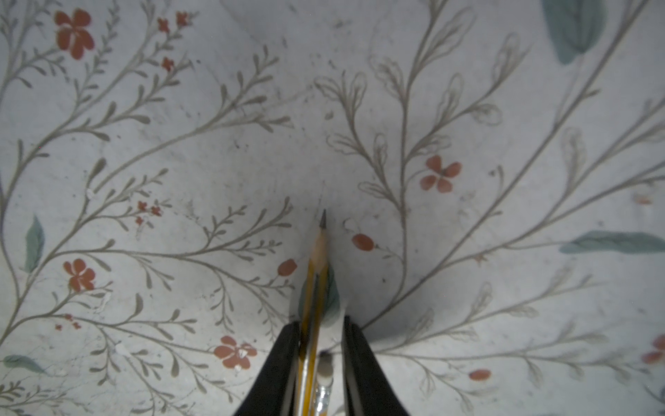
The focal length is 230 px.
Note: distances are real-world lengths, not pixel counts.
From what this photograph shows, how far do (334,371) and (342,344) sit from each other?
15 mm

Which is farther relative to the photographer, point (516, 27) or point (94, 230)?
point (94, 230)

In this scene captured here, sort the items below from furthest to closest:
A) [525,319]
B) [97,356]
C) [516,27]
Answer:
[97,356]
[525,319]
[516,27]

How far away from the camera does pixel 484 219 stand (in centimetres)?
7.7

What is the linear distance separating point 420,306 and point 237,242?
0.242 ft

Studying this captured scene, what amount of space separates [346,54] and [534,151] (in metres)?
0.063

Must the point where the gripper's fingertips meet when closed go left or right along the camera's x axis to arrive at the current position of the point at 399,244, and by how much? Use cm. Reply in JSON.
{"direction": "right", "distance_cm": 2.7}

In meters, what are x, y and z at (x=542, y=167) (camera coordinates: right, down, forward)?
(0.068, -0.010, 0.072)

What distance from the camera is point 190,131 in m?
0.080

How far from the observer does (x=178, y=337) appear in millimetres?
105

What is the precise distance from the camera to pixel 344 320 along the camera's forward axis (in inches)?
3.67

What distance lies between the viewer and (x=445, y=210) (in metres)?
0.078

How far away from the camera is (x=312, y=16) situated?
2.67 inches

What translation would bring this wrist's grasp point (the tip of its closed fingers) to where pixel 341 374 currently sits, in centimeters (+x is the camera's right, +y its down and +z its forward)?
(0.8, 1.8, 0.5)

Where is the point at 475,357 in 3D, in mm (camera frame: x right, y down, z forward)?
(60, 56, 91)

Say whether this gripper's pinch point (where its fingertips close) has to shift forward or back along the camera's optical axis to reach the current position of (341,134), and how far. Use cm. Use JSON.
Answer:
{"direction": "back", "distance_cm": 2.0}

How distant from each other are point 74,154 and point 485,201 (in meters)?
0.148

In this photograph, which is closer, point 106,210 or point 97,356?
point 106,210

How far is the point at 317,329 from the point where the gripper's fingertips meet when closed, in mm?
4

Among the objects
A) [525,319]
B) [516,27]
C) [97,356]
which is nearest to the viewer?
[516,27]

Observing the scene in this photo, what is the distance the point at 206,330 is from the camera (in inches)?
4.03

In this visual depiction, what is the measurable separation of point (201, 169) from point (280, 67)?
0.140 feet

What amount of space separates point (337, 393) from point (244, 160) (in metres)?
0.101

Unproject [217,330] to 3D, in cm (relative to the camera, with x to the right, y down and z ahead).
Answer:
(-4.6, 5.2, 10.2)

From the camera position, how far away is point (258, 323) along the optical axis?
0.098 m

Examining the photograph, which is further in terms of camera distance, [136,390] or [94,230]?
[136,390]

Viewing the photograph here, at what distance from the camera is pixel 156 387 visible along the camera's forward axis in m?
0.116
